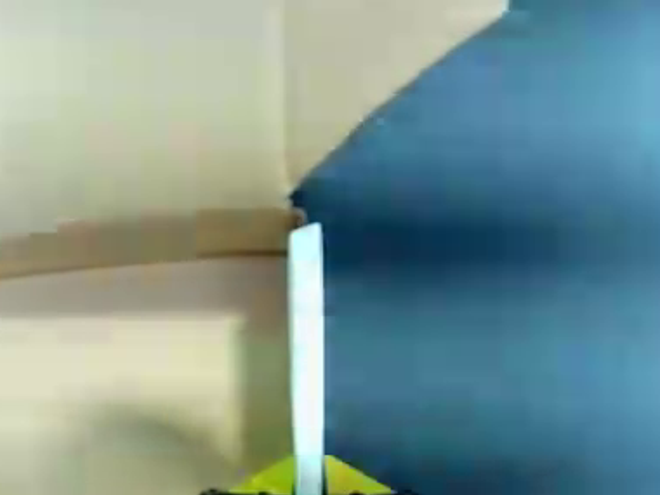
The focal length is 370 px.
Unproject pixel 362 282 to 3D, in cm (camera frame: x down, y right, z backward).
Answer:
(1.0, 0.9, -10.5)

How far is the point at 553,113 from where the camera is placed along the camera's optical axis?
0.116m

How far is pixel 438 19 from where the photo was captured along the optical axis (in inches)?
4.59

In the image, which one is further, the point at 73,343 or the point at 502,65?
the point at 502,65

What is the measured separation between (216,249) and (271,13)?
0.089m

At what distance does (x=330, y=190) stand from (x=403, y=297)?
0.038 meters

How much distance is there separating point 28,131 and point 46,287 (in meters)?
0.066

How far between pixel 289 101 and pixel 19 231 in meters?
0.107

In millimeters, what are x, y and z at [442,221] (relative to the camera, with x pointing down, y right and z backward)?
(-9, 34, -108)

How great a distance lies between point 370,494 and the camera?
2.71 inches

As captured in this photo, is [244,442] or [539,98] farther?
[539,98]

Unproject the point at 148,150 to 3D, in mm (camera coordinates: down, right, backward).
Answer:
(-34, -57, -104)

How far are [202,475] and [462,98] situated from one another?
15.2 centimetres

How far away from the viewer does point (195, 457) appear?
9.4cm

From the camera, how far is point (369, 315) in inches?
4.10

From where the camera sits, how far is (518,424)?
10.4cm

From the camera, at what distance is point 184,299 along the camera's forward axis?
99 millimetres

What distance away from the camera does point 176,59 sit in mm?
108

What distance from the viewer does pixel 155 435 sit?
0.094m

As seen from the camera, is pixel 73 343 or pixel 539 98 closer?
pixel 73 343

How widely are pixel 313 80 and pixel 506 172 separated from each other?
0.069 meters
